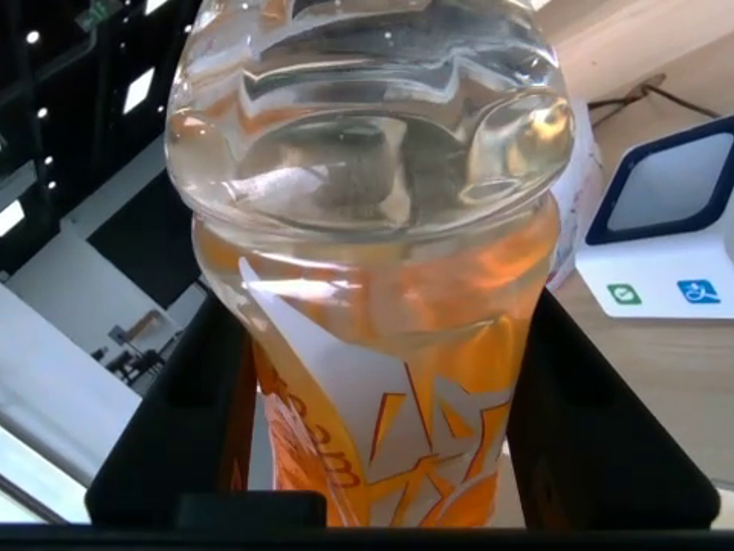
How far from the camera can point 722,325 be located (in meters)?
0.301

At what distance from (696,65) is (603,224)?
0.340 metres

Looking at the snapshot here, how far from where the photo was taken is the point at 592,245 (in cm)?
34.6

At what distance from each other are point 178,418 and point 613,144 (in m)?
0.601

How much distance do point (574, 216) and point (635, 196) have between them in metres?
0.107

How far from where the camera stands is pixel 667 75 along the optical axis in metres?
0.589

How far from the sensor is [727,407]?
0.267 meters

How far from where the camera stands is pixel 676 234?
294mm

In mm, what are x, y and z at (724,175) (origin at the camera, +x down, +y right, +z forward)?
(-57, 201, 295)

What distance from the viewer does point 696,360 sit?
0.297 m

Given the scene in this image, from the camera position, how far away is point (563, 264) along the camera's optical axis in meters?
0.446

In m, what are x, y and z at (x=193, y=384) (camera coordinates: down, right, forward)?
(0.018, -0.029, 0.083)

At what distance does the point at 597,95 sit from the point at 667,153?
37.7 cm

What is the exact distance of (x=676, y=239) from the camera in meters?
0.292

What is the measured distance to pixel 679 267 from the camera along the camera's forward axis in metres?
0.296

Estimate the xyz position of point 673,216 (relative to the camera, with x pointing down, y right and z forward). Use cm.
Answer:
(-3.5, 18.0, 30.7)

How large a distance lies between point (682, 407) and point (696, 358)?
3.3cm

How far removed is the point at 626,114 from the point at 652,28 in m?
0.096
